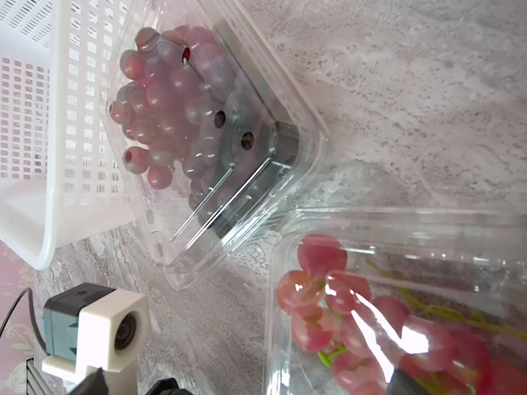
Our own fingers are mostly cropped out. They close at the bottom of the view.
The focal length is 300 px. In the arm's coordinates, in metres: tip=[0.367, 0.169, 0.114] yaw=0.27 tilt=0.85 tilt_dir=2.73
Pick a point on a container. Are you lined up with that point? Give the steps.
Container: at (516, 309)
Where the gripper would land if lowered vertically: (363, 317)
Gap right in the image ≈ 0.066 m
Gap up in the image ≈ 0.016 m
Image right, in the arm's axes = (cos(yaw), sin(yaw)) = (cos(0.27), sin(0.27)) = (0.964, 0.267)
Image up, in the arm's axes = (-sin(yaw), cos(yaw)) = (-0.267, 0.964)
Move = gap right × image right + gap up × image up = 0.066 × (0.964, 0.267) + 0.016 × (-0.267, 0.964) = (0.059, 0.033) m
Goal = tip + move = (0.367, 0.169) + (0.059, 0.033) = (0.426, 0.202) m
Distance to move = √(0.059² + 0.033²) = 0.068 m
Lined up (within 0.02 m)? 0.068 ≥ 0.02, so no
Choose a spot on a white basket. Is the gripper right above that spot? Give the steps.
White basket: at (53, 7)
Where the gripper would land if lowered vertically: (363, 317)
Gap right in the image ≈ -0.171 m
Gap up in the image ≈ 0.189 m
Image right, in the arm's axes = (cos(yaw), sin(yaw)) = (cos(0.27), sin(0.27)) = (0.964, 0.267)
Image up, in the arm's axes = (-sin(yaw), cos(yaw)) = (-0.267, 0.964)
Move = gap right × image right + gap up × image up = -0.171 × (0.964, 0.267) + 0.189 × (-0.267, 0.964) = (-0.215, 0.137) m
Goal = tip + move = (0.367, 0.169) + (-0.215, 0.137) = (0.152, 0.306) m
Distance to move = √((-0.215)² + 0.137²) = 0.255 m
Lined up (within 0.02 m)? 0.255 ≥ 0.02, so no
